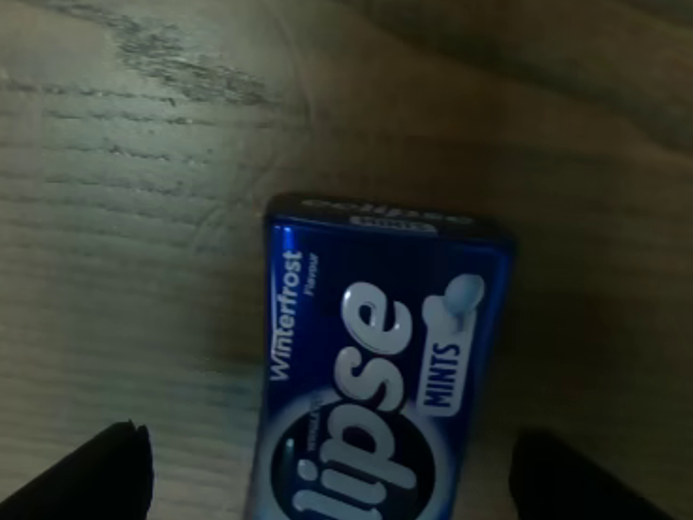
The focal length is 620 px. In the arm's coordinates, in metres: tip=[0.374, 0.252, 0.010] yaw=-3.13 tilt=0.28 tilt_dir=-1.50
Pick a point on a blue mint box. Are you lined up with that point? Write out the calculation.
Blue mint box: pixel (371, 404)
Where the gripper would land: (341, 428)
Error right in the picture ≈ 0.004 m
Error up in the picture ≈ 0.006 m
Picture right, in the arm's axes = (cos(yaw), sin(yaw)) = (cos(-3.13), sin(-3.13)) = (-1.000, -0.012)
Picture up, in the arm's axes = (-sin(yaw), cos(yaw)) = (0.012, -1.000)
Move = error right × picture right + error up × picture up = 0.004 × (-1.000, -0.012) + 0.006 × (0.012, -1.000) = (-0.004, -0.006) m
Goal = tip + move = (0.374, 0.252) + (-0.004, -0.006) = (0.370, 0.246) m
Length of the move = √((-0.004)² + (-0.006)²) = 0.007 m
Lined up (within 0.02 m)? 0.007 < 0.02, so yes
